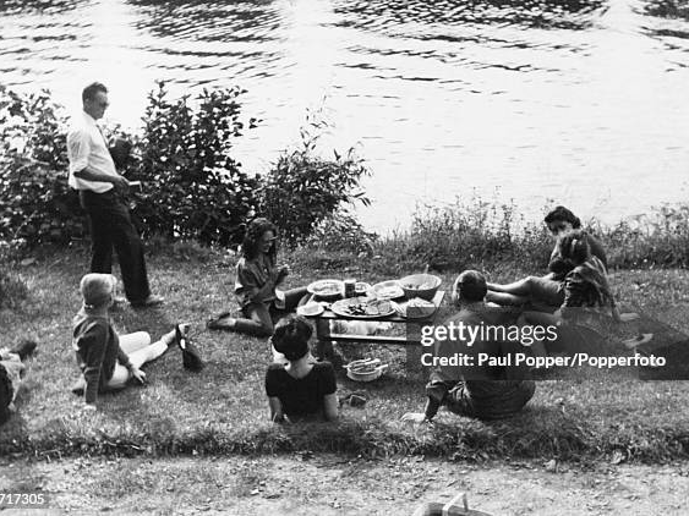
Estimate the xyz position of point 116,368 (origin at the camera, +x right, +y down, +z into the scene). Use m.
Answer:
(-1.82, 0.89, 15.93)

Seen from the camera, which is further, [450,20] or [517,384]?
[450,20]

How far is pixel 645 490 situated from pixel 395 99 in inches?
1128

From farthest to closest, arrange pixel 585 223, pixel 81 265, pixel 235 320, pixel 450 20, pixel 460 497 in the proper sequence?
1. pixel 450 20
2. pixel 585 223
3. pixel 81 265
4. pixel 235 320
5. pixel 460 497

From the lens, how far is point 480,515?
9580mm

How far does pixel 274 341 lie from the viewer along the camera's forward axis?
1415 cm

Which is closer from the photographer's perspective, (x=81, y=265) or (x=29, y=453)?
(x=29, y=453)

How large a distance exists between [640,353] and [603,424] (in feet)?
8.60

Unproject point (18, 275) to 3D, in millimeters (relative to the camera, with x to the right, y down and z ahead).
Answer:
(-3464, 189, 21209)

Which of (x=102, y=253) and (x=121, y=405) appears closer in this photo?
(x=121, y=405)

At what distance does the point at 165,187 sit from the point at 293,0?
118 ft

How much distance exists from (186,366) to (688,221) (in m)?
8.50

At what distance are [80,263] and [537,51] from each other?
25445mm

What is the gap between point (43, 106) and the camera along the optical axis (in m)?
24.5

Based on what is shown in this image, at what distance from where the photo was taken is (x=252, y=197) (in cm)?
2534

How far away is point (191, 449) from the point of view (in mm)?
14145

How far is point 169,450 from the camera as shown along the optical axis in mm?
14114

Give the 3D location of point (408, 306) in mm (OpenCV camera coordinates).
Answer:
(523, 397, 16377)

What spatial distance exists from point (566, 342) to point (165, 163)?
8.94 m

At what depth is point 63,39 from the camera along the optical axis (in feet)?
175

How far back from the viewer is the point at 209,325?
60.4 ft

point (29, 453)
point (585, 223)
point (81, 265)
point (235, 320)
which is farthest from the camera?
point (585, 223)

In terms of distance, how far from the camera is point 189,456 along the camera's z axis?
14.0m
